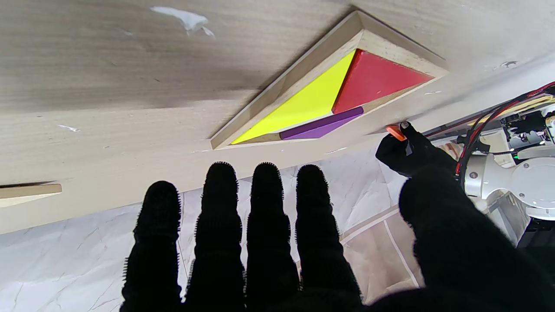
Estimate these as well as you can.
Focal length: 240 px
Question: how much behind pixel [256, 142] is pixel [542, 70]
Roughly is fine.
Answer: 148 mm

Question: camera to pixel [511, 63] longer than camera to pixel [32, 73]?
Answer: yes

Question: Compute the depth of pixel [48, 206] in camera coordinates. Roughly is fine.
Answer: 284 mm

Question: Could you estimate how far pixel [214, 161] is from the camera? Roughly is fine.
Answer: 323 mm

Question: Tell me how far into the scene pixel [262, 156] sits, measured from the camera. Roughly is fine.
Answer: 394 mm

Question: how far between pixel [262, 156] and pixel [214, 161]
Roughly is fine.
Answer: 95 mm

